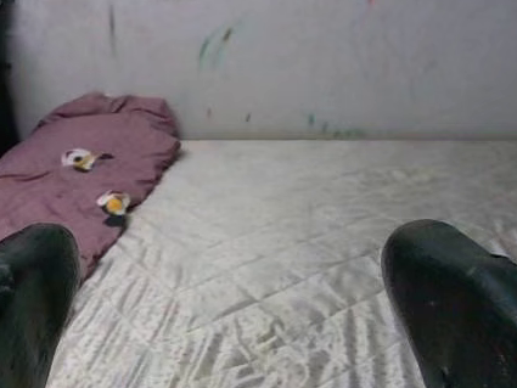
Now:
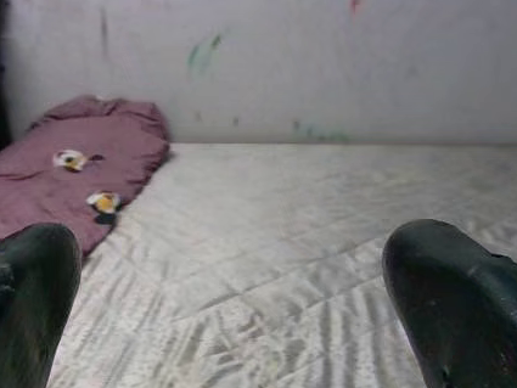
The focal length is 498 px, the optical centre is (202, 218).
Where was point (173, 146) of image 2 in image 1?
[184, 144]
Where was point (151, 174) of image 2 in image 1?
[162, 173]
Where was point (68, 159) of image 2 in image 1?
[77, 159]
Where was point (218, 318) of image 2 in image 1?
[236, 327]
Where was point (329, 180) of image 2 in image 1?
[346, 178]
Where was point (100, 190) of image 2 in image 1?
[110, 190]
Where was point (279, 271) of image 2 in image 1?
[298, 276]
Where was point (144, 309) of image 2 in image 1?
[158, 318]
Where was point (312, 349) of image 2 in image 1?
[336, 362]
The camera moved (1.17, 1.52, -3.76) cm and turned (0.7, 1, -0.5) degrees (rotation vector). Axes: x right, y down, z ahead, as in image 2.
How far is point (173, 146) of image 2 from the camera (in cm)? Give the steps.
In image 1: (184, 144)
Lens distortion: small
Without the rotation = (184, 144) rotated by (-0.7, -1, 0.5) degrees = (176, 150)
Disparity in y = 150 - 146 = 4 px, too small to triangulate
Estimated depth ≈ 149.8 cm
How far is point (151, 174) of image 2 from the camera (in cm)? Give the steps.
In image 1: (162, 173)
Lens distortion: small
Without the rotation = (162, 173) rotated by (-0.7, -1, 0.5) degrees = (154, 179)
Disparity in y = 179 - 174 = 5 px, too small to triangulate
Estimated depth ≈ 130.6 cm
